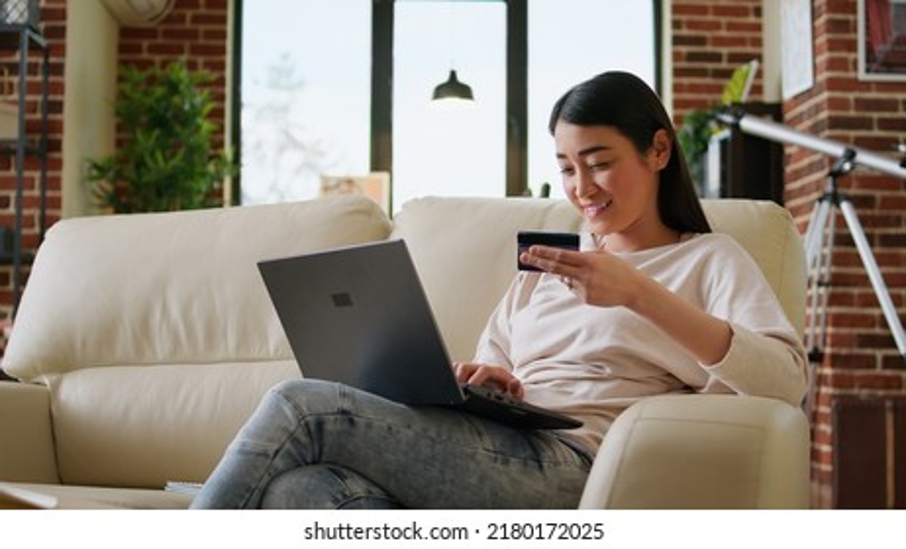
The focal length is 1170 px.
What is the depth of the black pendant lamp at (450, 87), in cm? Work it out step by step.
Edge pixels: (431, 97), (474, 97)
Real size ≈ 20.3 cm
Size in pixels = 474 - 431 = 43 px
Distance from the camera = focal length * real size / size in pixels = 1170 * 20.3 / 43 = 552.3 cm
